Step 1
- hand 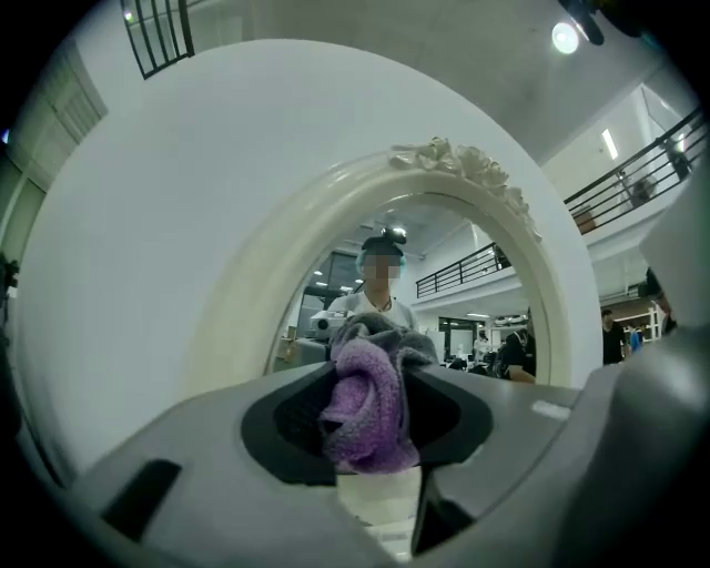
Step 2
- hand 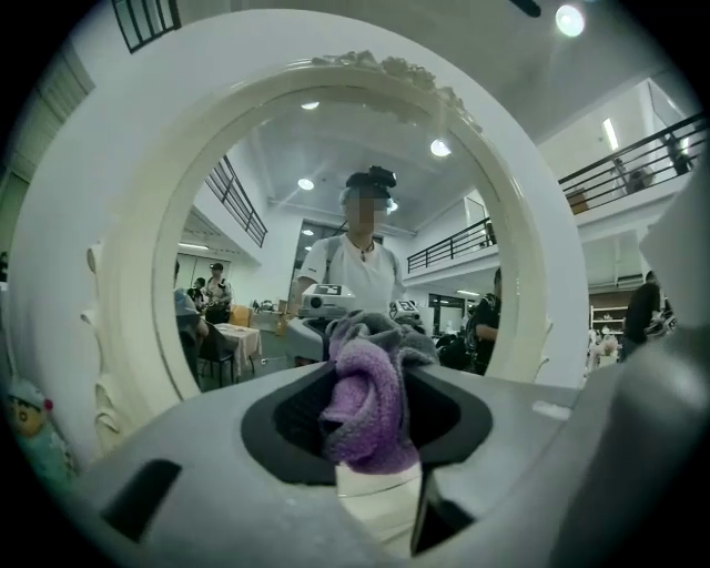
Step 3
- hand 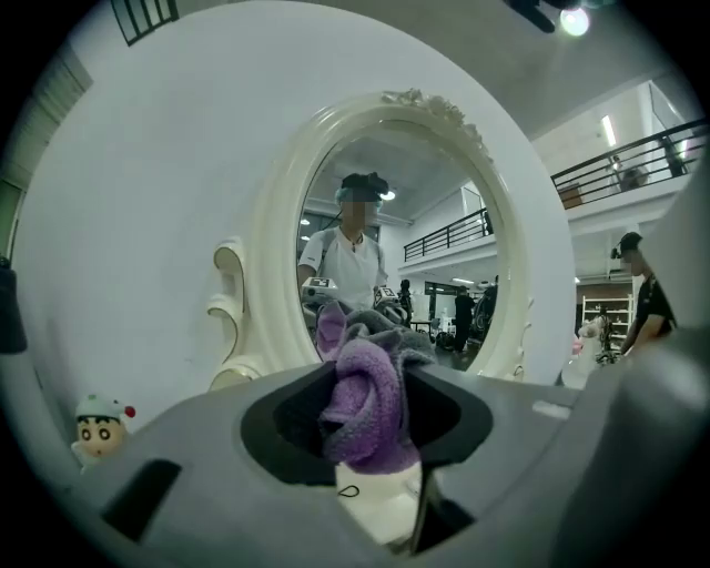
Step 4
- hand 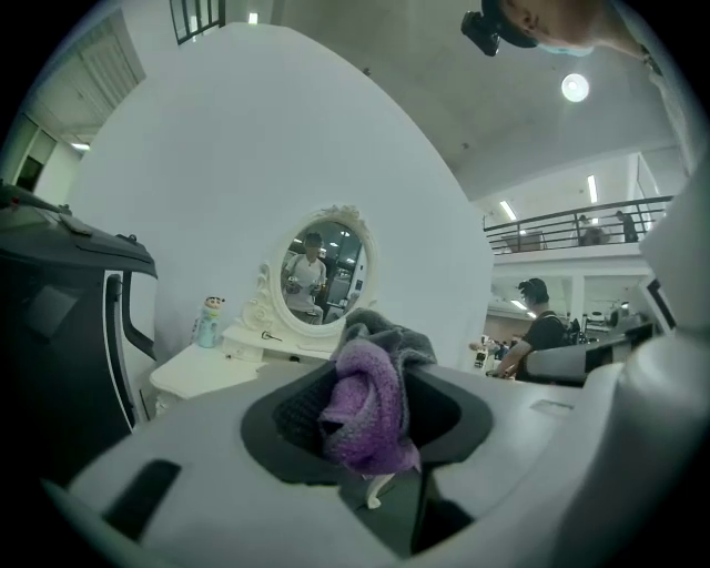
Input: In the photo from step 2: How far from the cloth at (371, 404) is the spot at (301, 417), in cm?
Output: Straight line: 3.3cm.
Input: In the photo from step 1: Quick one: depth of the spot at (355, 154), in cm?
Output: 14.5cm.
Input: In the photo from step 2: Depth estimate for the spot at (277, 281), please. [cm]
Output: I'd estimate 548.2cm.
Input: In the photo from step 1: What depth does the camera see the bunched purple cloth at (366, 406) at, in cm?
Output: The bunched purple cloth at (366, 406) sits about 7.7cm away.
